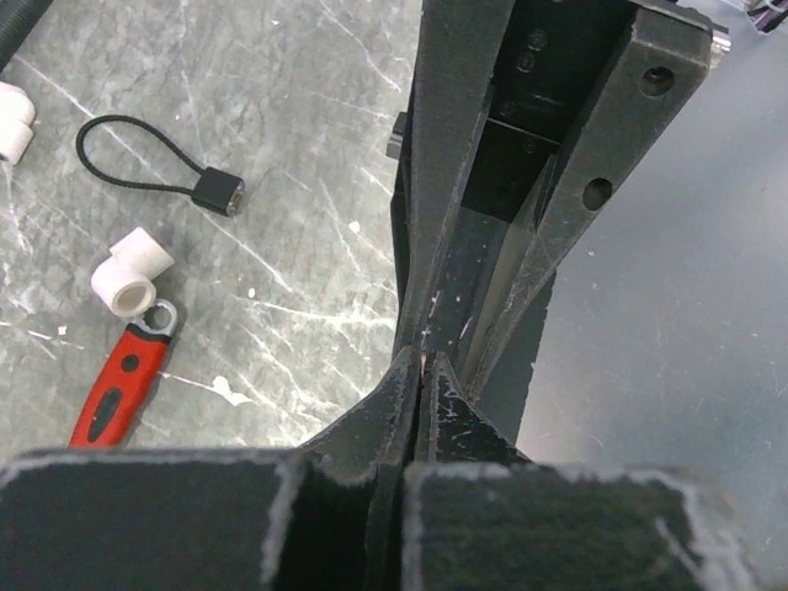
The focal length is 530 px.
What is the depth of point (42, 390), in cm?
39.7
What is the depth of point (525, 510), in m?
0.032
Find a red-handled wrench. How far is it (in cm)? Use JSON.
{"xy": [117, 397], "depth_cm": 39.4}
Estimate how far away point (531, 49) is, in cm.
14.7
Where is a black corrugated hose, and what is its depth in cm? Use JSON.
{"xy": [5, 30], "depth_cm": 43.1}
